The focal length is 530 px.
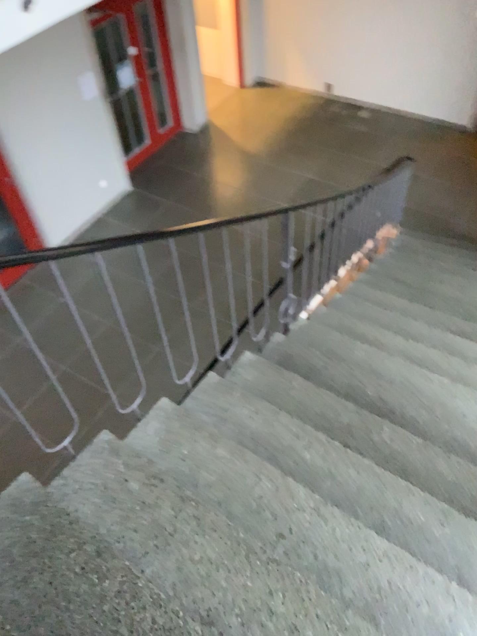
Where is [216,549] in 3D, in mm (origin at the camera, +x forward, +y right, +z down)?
(1658, -66, 741)

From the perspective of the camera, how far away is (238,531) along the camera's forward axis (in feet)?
5.78

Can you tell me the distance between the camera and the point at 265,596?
1.57m

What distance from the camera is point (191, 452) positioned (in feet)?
6.76

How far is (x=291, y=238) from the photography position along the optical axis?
2730 mm

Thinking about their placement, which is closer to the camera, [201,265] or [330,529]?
[330,529]

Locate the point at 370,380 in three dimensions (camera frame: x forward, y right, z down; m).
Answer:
(2.88, 0.72, 0.37)

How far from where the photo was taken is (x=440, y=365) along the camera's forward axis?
10.5 ft

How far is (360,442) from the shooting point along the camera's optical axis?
2.38 m

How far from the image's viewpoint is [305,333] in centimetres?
318

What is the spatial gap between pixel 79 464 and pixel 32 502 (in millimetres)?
231

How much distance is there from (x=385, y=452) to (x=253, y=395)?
638 mm

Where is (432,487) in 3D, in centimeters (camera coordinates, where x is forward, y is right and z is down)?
(220, 80, 72)

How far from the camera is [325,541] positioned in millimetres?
1807

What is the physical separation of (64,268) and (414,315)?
2.97 metres

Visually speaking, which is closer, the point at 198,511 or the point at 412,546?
the point at 198,511

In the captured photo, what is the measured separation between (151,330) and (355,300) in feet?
7.35

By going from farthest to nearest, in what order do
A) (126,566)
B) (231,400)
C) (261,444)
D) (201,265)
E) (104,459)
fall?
(231,400)
(261,444)
(201,265)
(104,459)
(126,566)

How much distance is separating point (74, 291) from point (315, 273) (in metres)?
1.95

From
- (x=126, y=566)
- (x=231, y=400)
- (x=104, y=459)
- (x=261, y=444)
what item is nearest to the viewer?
(x=126, y=566)

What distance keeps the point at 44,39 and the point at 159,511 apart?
169 cm

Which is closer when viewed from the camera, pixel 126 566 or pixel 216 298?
pixel 126 566

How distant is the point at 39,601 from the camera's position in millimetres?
1438
